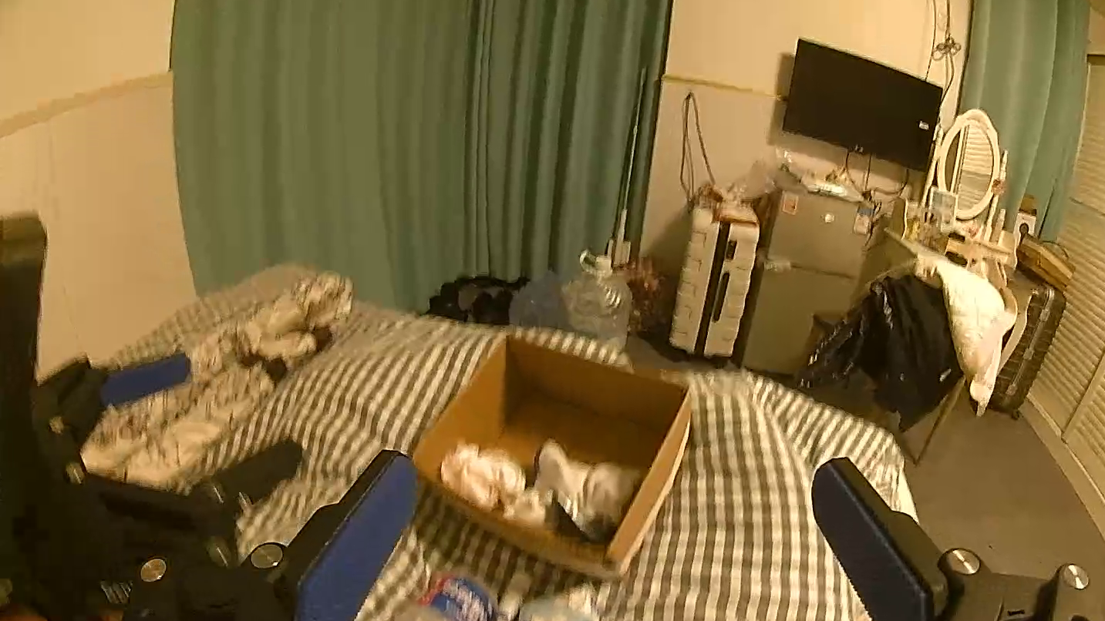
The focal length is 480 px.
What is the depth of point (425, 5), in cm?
150.2
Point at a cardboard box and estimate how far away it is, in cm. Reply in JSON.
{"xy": [529, 394], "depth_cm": 58.5}
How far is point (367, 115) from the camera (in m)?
1.36
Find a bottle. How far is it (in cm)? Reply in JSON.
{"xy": [597, 297], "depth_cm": 174.7}
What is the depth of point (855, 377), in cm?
130.5
